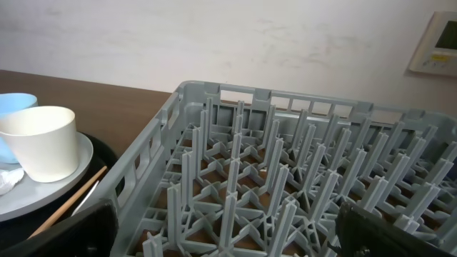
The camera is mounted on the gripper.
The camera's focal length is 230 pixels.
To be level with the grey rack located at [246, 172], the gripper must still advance 22.2 centimeters.
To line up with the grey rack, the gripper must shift right.
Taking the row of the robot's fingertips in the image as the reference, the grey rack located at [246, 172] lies above it.
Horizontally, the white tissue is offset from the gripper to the left.
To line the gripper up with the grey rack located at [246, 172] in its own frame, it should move 2.9 centimeters to the right and 13.7 centimeters down.
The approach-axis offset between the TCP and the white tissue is 18.4 centimeters.
